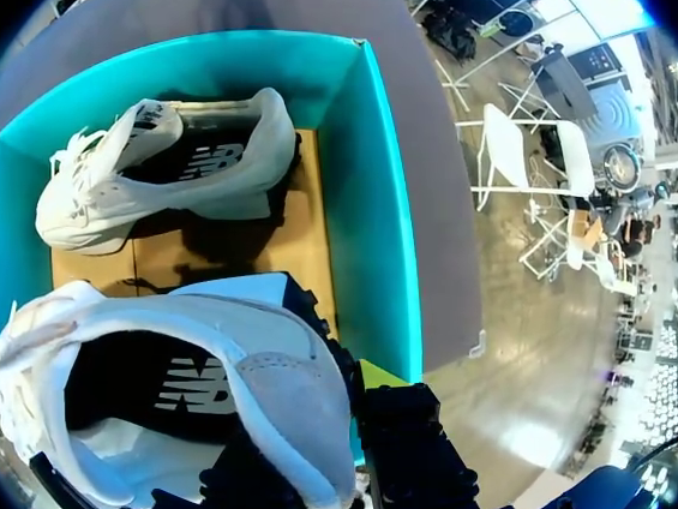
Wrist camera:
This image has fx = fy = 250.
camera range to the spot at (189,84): 146 millimeters.
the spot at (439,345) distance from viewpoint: 322 millimeters.
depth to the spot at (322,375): 75 millimeters.
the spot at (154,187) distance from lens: 124 millimeters.
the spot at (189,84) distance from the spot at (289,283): 184 millimeters.
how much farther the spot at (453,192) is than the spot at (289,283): 210 millimeters.
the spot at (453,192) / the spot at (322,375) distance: 339 millimeters.
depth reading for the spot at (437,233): 324 millimeters.
